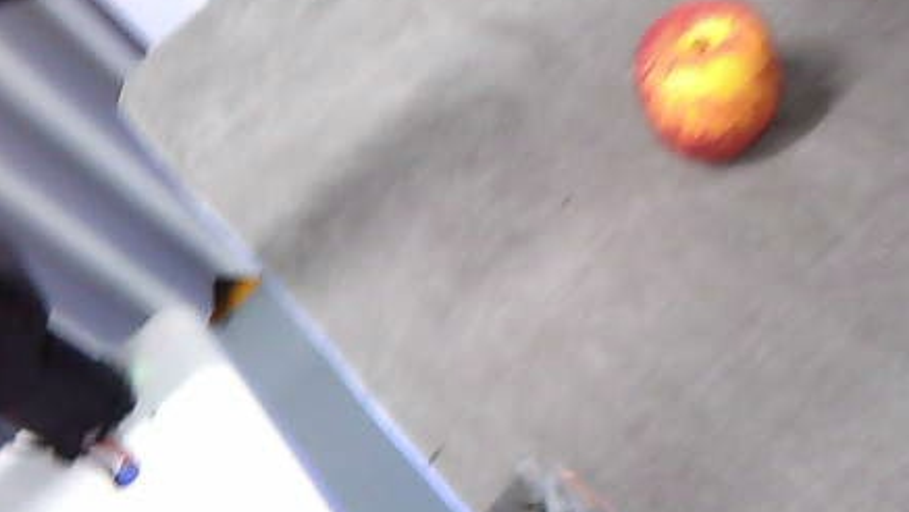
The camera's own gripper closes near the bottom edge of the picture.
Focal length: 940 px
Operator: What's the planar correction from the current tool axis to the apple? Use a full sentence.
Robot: Centering the claw on the apple means moving it 7.9 cm to the right and 1.7 cm up.
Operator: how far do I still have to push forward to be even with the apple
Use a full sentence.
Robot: Along the tool axis, the apple sits beyond the tool tip by 33.3 cm.
